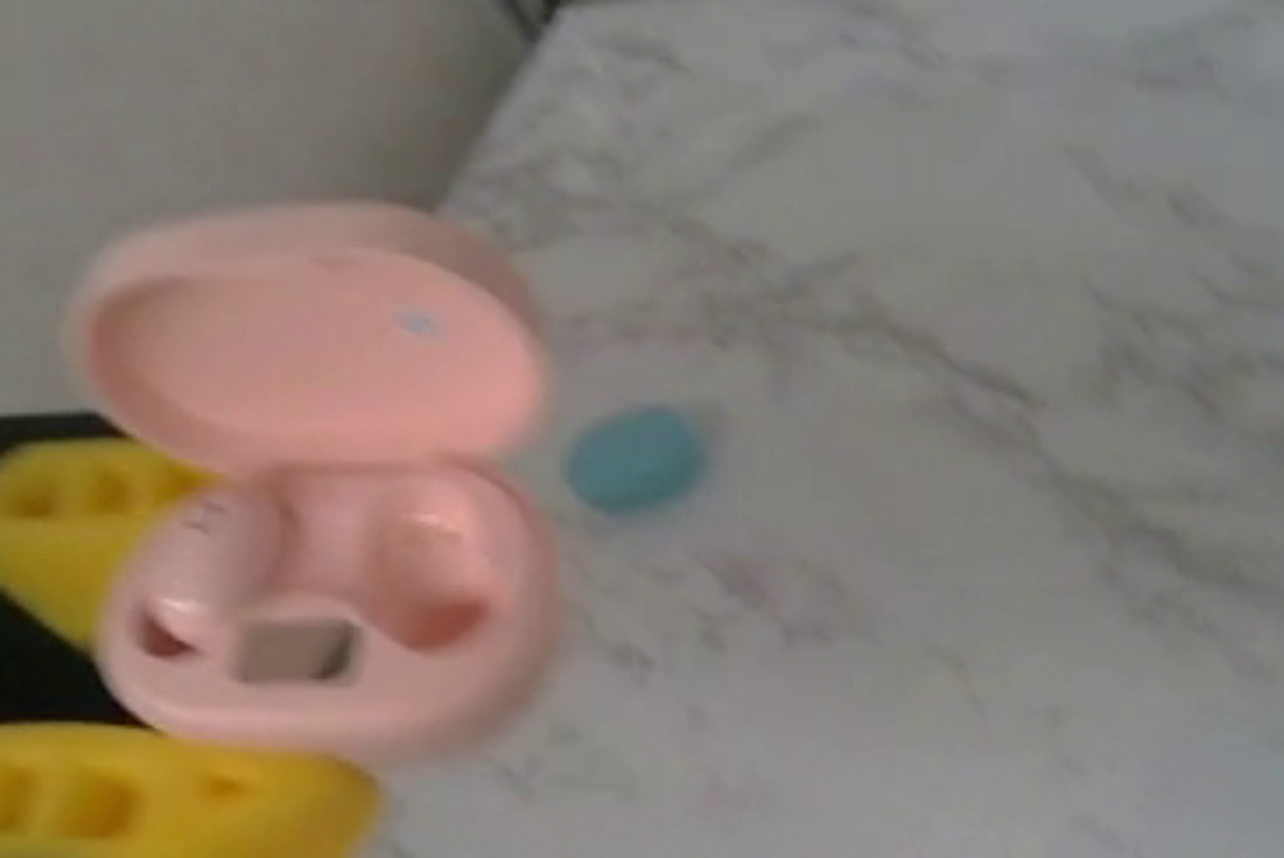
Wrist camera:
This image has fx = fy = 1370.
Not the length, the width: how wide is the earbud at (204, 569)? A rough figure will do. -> Probably around 2 cm.
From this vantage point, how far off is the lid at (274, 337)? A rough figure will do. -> Roughly 17 cm from the viewpoint.
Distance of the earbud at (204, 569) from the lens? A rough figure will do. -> Its depth is about 17 cm.
